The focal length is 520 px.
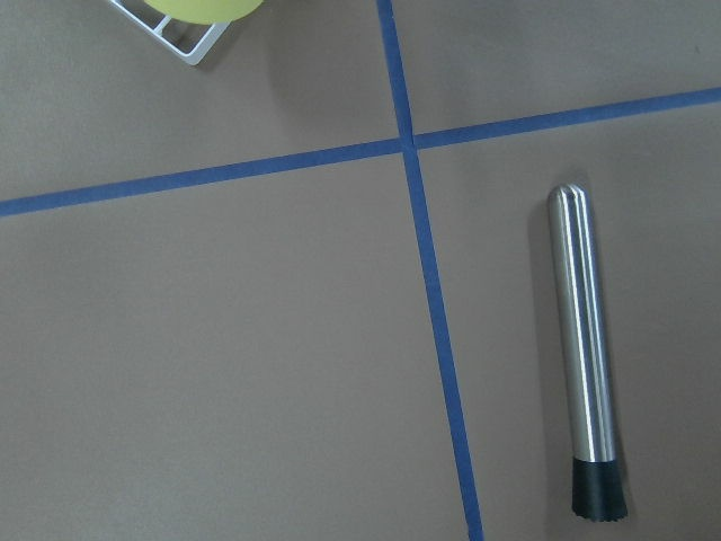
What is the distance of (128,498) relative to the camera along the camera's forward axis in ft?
1.098

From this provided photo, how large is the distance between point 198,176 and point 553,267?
0.239m

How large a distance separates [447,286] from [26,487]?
0.299 metres

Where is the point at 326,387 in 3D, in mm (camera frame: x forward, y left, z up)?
(340, 23, -74)

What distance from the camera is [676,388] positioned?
34.8cm

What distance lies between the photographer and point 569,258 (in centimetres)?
34.3

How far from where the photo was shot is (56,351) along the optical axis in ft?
1.095

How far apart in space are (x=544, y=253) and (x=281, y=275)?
0.173 metres

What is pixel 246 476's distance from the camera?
338mm

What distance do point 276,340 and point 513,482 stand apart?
0.180 metres

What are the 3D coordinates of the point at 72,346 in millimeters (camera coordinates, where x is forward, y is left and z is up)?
(334, 184, -47)

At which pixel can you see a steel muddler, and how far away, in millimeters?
(586,361), 340 millimeters

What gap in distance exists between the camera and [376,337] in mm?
341

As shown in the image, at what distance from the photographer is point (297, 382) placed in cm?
33.9

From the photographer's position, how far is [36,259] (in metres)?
0.334
